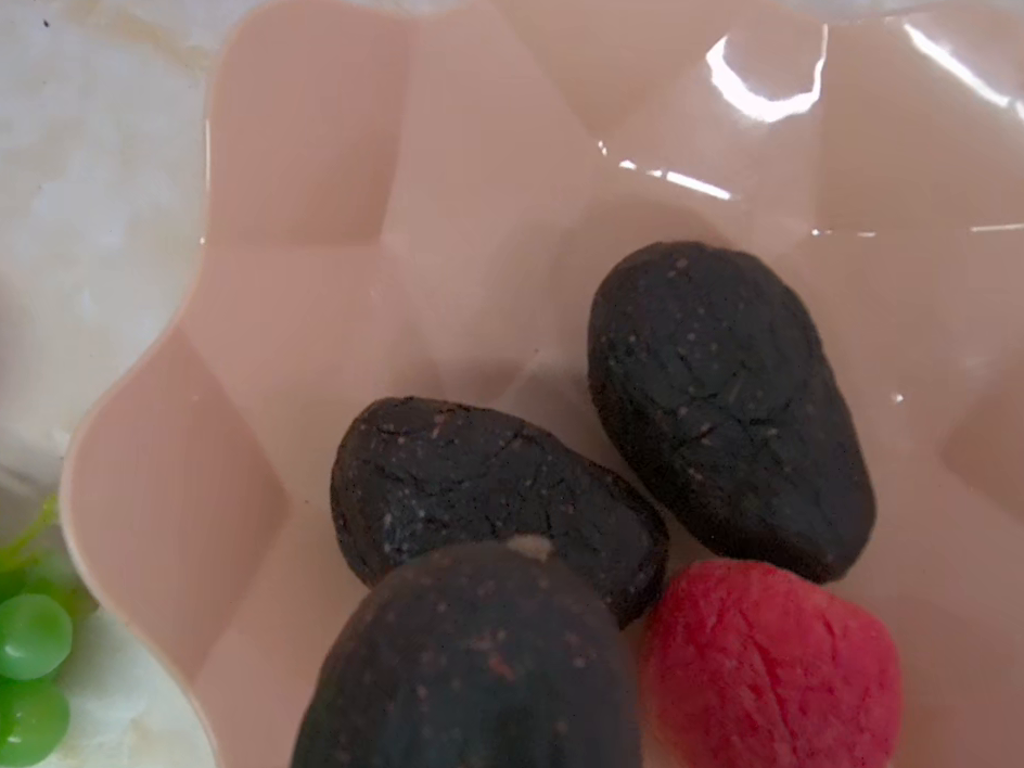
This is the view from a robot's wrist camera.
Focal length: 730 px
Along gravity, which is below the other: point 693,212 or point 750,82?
point 693,212
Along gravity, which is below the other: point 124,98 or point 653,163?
point 124,98
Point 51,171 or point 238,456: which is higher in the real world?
point 238,456
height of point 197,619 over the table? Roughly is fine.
about 5 centimetres
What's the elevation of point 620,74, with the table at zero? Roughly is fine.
about 4 centimetres
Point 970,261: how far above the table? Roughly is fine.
about 5 centimetres
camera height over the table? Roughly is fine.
about 21 centimetres
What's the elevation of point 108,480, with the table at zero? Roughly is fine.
about 7 centimetres
